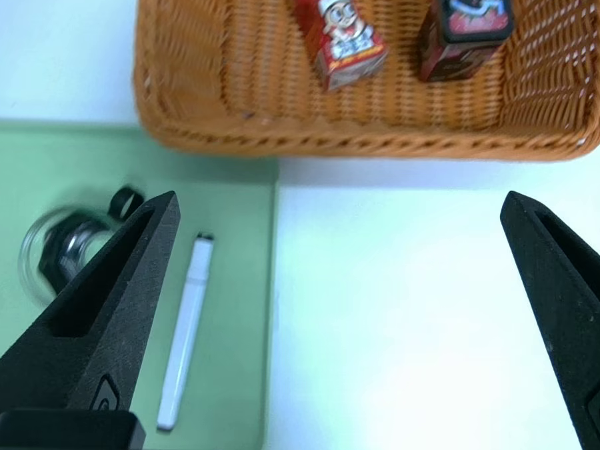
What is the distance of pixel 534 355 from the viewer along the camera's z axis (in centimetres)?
33.6

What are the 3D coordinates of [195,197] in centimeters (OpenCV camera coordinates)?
(-8.4, -2.2, 34.9)

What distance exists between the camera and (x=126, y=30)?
1.194 ft

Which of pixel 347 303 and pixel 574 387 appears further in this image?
pixel 347 303

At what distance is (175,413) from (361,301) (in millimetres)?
166

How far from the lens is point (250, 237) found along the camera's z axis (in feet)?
1.135

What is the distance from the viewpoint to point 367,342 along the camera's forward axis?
1.115 ft

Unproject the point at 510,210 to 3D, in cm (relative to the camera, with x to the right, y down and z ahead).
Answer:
(5.7, -0.4, 11.6)

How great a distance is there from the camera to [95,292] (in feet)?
0.284

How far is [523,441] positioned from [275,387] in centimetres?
19.6

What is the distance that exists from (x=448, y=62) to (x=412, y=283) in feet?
0.544

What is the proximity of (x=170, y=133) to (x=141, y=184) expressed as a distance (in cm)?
10.1

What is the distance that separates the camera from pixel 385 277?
34.4 centimetres

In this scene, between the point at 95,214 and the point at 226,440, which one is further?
the point at 226,440

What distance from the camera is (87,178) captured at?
0.351 m

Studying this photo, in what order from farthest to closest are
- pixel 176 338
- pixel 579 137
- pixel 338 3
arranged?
pixel 176 338, pixel 338 3, pixel 579 137

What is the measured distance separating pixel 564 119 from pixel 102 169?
340mm

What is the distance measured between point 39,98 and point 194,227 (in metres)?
0.171

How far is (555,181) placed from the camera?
347mm

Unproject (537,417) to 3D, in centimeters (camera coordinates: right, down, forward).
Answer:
(18.4, 15.0, 33.2)

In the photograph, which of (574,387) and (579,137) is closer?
(574,387)

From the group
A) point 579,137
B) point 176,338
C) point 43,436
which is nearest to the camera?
point 43,436

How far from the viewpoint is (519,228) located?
0.363ft
